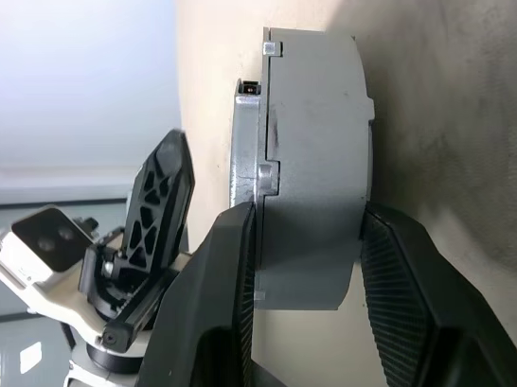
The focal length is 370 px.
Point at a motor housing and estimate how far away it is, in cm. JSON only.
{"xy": [313, 162], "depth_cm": 8.5}
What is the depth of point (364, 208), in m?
0.086
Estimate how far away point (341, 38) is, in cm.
9.7
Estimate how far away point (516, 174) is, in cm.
7.6
